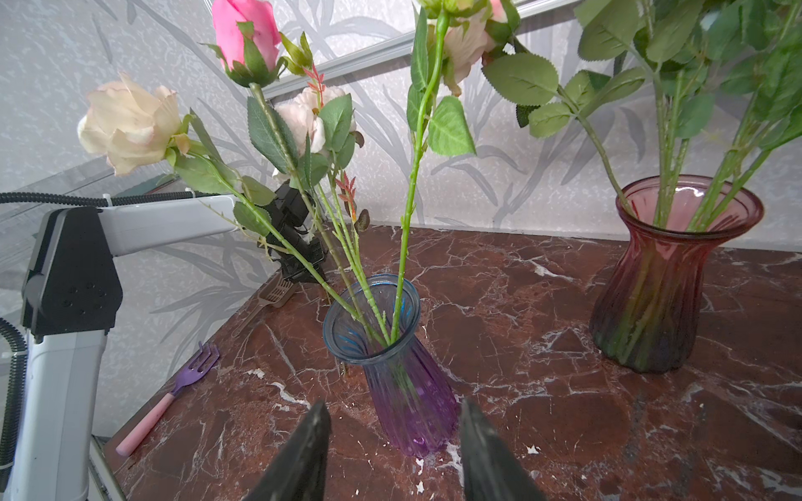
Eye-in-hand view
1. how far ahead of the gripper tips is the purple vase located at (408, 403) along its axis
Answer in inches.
5.7
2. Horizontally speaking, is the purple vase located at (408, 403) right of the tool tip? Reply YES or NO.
YES
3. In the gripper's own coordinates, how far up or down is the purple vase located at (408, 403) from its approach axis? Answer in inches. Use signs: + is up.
-7.5
